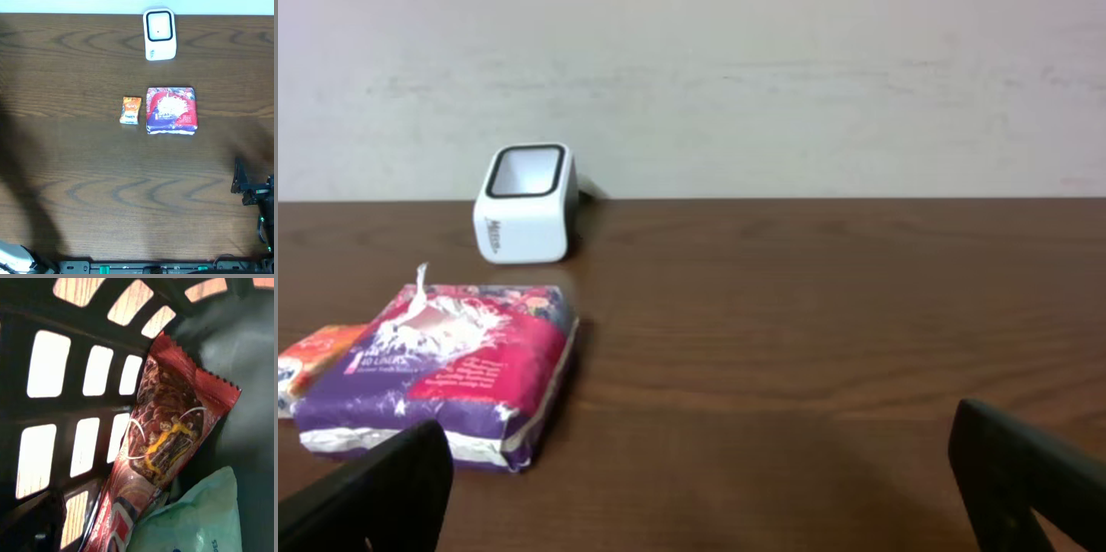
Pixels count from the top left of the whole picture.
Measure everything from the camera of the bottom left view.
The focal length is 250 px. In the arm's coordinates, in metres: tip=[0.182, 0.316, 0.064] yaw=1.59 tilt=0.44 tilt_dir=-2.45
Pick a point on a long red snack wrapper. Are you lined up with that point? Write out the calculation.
Long red snack wrapper: pixel (164, 442)
Going straight down, the gripper lands at: (196, 463)
Error right in the picture ≈ -0.013 m
Error up in the picture ≈ 0.015 m
Picture right, in the arm's axes = (cos(yaw), sin(yaw)) = (cos(1.59), sin(1.59)) = (-0.019, 1.000)
Picture up, in the arm's axes = (-sin(yaw), cos(yaw)) = (-1.000, -0.019)
Move = error right × picture right + error up × picture up = -0.013 × (-0.019, 1.000) + 0.015 × (-1.000, -0.019) = (-0.015, -0.013) m
Goal = tip + move = (0.182, 0.316) + (-0.015, -0.013) = (0.167, 0.303) m
Distance to move = √((-0.015)² + (-0.013)²) = 0.01985 m
Lined up (within 0.02 m)? 0.01985 < 0.02, so yes
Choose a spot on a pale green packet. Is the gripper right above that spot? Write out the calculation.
Pale green packet: pixel (199, 518)
Going straight down, the gripper lands at: (196, 463)
Error right in the picture ≈ 0.007 m
Error up in the picture ≈ -0.020 m
Picture right, in the arm's axes = (cos(yaw), sin(yaw)) = (cos(1.59), sin(1.59)) = (-0.019, 1.000)
Picture up, in the arm's axes = (-sin(yaw), cos(yaw)) = (-1.000, -0.019)
Move = error right × picture right + error up × picture up = 0.007 × (-0.019, 1.000) + (-0.020) × (-1.000, -0.019) = (0.020, 0.007) m
Goal = tip + move = (0.182, 0.316) + (0.020, 0.007) = (0.202, 0.323) m
Distance to move = √(0.020² + 0.007²) = 0.021 m
Lined up (within 0.02 m)? 0.021 ≥ 0.02, so no
